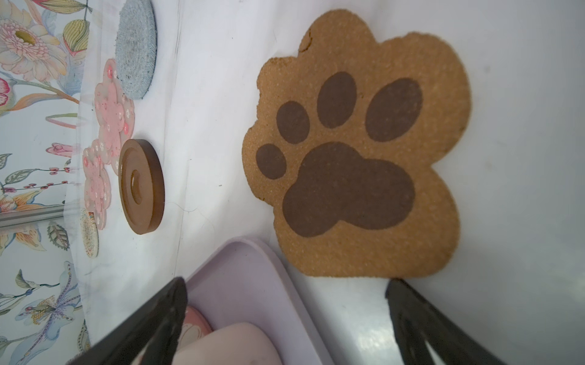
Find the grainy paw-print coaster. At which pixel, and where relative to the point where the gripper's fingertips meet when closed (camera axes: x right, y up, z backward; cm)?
[357,151], offset (3.5, 6.0, -0.2)

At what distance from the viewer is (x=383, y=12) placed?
0.090m

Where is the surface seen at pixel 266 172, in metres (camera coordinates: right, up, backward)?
(-0.012, 0.000, -0.129)

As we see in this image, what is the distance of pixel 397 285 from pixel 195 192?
167 mm

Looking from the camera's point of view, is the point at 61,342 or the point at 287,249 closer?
the point at 287,249

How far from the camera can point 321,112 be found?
0.105 meters

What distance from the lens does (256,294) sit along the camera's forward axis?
0.144 meters

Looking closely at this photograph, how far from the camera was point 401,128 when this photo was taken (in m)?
0.085

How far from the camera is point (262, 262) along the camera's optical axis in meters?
0.136

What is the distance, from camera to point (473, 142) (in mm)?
75

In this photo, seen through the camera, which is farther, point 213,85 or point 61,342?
point 61,342

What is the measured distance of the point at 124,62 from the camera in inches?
9.84

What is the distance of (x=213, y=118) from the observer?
16.6cm

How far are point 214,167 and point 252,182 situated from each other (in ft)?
0.164

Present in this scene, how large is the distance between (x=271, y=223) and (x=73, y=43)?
1.761 feet

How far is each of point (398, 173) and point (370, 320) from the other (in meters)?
0.071

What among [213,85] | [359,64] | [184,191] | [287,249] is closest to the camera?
[359,64]

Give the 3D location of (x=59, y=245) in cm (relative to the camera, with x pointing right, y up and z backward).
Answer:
(-71.7, -21.9, -65.2)
